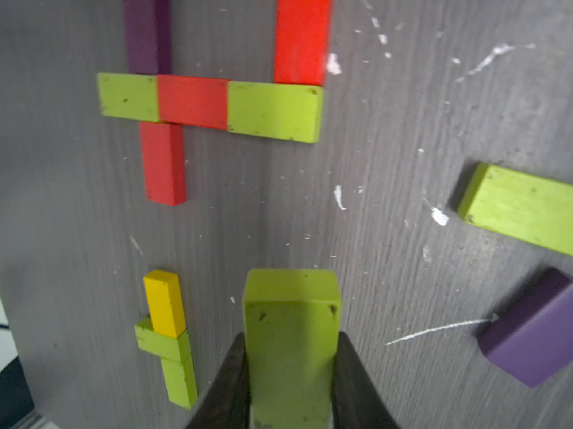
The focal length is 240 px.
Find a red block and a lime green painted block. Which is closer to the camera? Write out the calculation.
Red block: pixel (162, 135), depth: about 18.3 cm
Lime green painted block: pixel (271, 110), depth: about 14.9 cm
Compare the depths: 14.9 < 18.3
Closer to the camera: lime green painted block
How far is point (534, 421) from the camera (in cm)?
15.8
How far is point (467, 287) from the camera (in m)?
0.15
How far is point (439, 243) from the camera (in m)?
0.15
